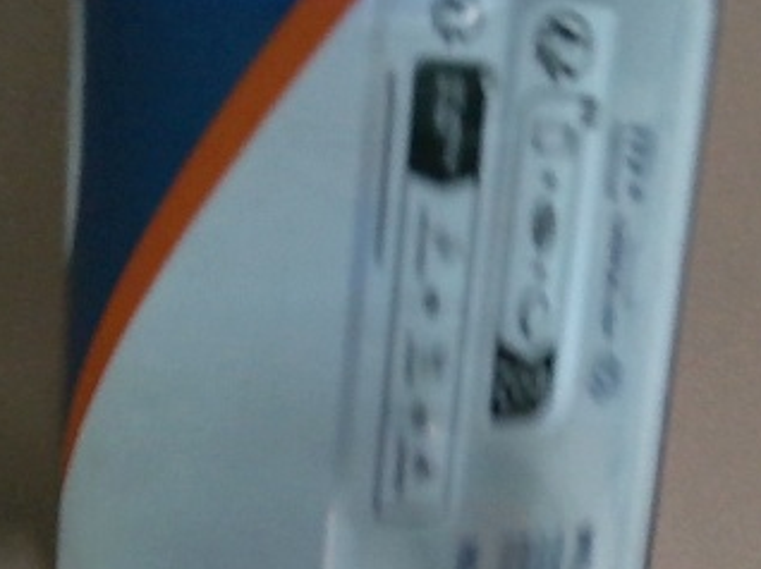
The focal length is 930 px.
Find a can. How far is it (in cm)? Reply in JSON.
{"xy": [393, 8], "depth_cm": 7.9}
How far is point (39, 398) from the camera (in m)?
0.153
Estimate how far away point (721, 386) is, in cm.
16.8
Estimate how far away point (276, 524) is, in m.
0.084
